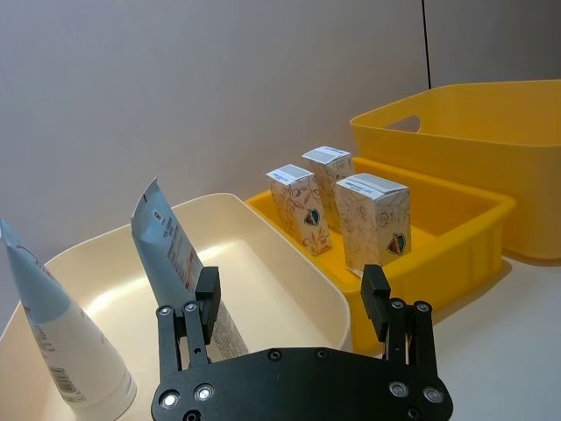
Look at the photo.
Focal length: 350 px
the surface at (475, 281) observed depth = 30.1 centimetres
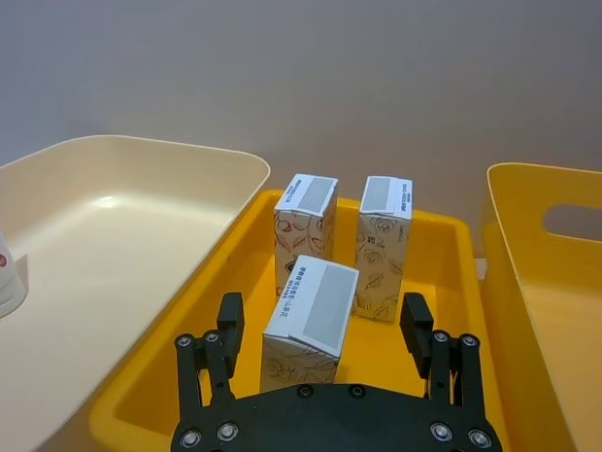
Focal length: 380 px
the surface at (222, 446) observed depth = 10.5 centimetres
